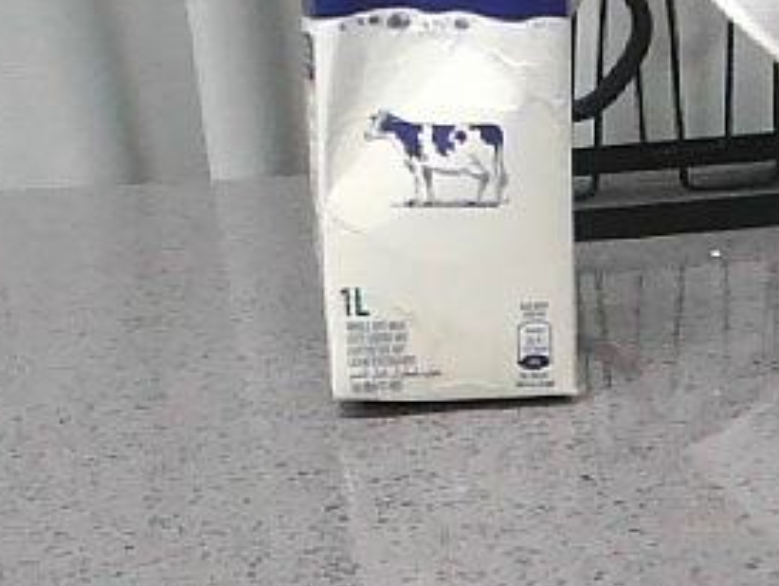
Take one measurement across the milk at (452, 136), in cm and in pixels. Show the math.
Physical size ≈ 7.2 cm
Endpoints: (312, 141), (570, 133)
Size in pixels = √((570 - 312)² + (141 - 133)²) = 258 px
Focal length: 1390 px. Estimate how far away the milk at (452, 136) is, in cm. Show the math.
Distance from the camera = focal length × physical size / size in pixels = 1390 × 7.2 / 258 = 38.8 cm
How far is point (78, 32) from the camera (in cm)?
73.5
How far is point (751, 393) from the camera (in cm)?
42.6
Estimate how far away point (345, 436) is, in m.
0.41
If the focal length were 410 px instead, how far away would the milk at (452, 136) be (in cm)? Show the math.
Distance from the camera = focal length × physical size / size in pixels = 410 × 7.2 / 258 = 11.4 cm
